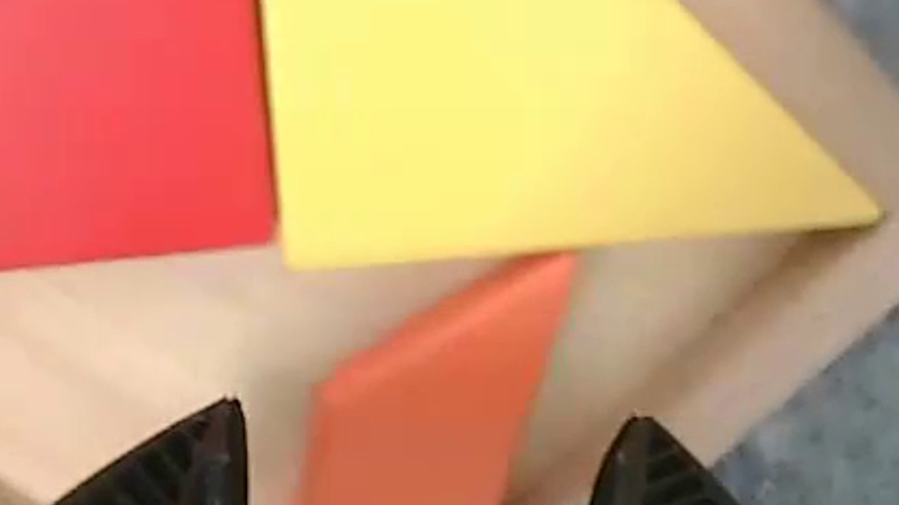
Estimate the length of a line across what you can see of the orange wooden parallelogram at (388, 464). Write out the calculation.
Real size ≈ 2.7 cm
Opposite edges: (309, 438), (503, 503)
Size in the image = √((503 − 309)² + (503 − 438)²) = 205 px
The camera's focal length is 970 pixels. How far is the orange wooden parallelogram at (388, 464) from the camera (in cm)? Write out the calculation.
Distance from the camera = focal length × real size ÷ size in the image = 970 × 2.7 ÷ 205 = 12.8 cm
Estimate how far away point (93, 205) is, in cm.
10.9
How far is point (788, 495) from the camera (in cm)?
13.9
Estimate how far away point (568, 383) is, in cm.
12.9
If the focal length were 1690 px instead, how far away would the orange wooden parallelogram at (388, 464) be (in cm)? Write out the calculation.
Distance from the camera = focal length × real size ÷ size in the image = 1690 × 2.7 ÷ 205 = 22.3 cm
